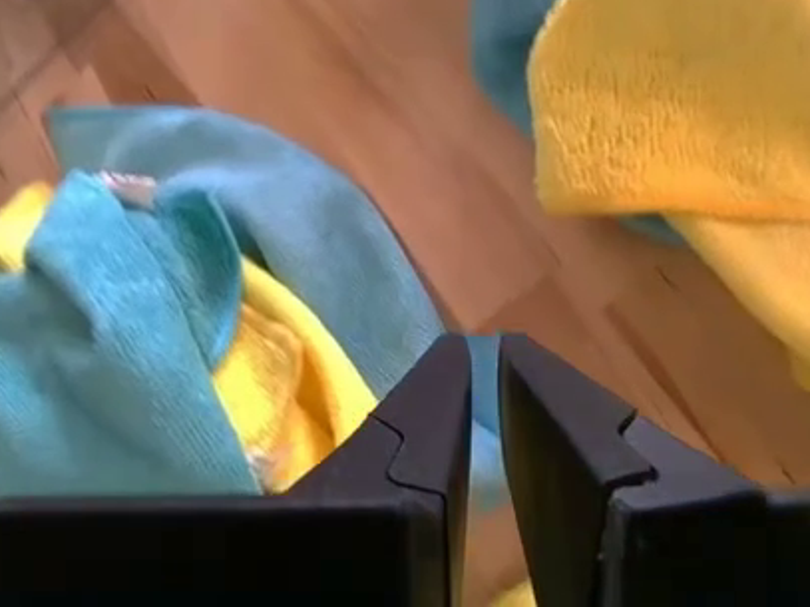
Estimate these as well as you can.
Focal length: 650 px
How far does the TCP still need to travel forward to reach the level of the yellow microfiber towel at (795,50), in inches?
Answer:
Approx. 3 in.
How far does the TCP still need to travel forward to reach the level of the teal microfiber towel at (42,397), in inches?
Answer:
Approx. 3 in.
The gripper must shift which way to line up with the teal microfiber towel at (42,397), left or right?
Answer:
Left.
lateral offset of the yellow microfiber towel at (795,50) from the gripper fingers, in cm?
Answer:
8 cm to the right.
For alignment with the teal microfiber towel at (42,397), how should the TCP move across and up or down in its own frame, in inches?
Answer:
5 in to the left and 2 in down.
